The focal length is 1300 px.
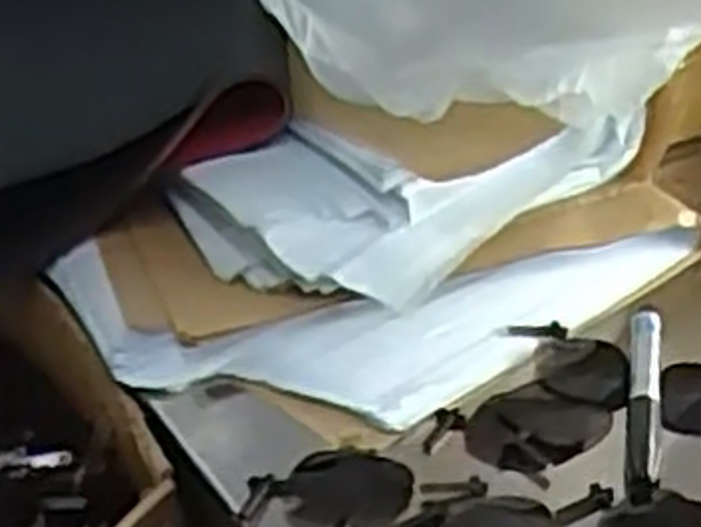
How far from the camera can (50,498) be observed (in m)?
0.652

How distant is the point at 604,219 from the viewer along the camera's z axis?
0.720 m

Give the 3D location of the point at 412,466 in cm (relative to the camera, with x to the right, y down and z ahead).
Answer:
(2.8, 9.2, 59.7)

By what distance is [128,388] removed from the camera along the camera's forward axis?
65.3 cm

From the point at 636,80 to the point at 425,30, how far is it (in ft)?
0.490

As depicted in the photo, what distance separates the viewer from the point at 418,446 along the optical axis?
602 mm

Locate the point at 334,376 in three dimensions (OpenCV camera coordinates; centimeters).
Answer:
(-0.6, 5.4, 63.4)

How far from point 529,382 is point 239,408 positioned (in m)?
0.140

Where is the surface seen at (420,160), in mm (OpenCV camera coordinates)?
(37, -52, 682)

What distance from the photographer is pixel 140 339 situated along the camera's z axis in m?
0.656

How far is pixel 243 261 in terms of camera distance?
68.7 cm

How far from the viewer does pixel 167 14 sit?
94.1cm

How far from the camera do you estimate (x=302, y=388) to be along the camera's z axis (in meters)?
0.634

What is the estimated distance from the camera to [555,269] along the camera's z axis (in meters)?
0.694

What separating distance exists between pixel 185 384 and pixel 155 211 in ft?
0.419

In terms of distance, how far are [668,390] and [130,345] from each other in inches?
10.38
